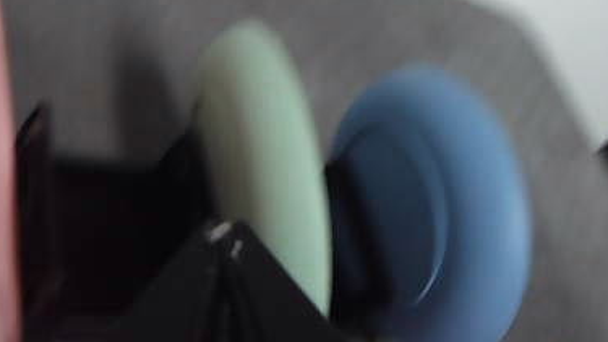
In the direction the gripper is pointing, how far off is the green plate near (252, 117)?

approximately 8.8in

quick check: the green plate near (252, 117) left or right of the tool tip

right

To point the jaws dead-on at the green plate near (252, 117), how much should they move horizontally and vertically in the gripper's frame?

0.5in right, then 3.0in down

